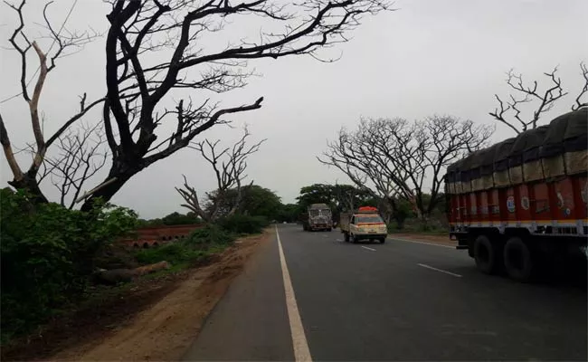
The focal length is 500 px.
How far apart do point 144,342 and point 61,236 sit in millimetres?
3298

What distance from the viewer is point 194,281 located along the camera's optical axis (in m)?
13.8

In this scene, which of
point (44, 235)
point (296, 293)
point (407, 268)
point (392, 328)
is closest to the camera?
point (392, 328)

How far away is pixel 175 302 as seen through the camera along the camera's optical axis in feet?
33.0

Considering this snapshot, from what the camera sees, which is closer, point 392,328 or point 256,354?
point 256,354

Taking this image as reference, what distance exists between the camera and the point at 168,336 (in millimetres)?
7105

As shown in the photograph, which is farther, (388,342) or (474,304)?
(474,304)

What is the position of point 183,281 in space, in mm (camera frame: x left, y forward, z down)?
(3041, 13641, 2768)

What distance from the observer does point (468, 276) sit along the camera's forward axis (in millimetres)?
12383

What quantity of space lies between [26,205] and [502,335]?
8492 mm

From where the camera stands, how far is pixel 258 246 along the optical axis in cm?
2942

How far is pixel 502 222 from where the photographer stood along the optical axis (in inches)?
454

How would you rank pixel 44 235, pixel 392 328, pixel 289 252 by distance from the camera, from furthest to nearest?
pixel 289 252, pixel 44 235, pixel 392 328

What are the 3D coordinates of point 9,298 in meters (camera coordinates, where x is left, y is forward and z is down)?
(4.64, 8.11, 1.91)

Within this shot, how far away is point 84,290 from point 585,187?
1030 cm

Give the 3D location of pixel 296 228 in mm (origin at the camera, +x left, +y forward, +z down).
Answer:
(-353, 77688, 7422)

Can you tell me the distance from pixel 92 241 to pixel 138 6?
6.30 metres

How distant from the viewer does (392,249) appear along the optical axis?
23.0m

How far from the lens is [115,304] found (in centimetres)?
1013

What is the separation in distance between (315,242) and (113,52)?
21066 millimetres

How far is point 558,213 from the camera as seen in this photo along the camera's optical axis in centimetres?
938

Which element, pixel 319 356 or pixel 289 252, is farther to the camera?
pixel 289 252

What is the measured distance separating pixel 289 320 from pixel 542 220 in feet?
18.3
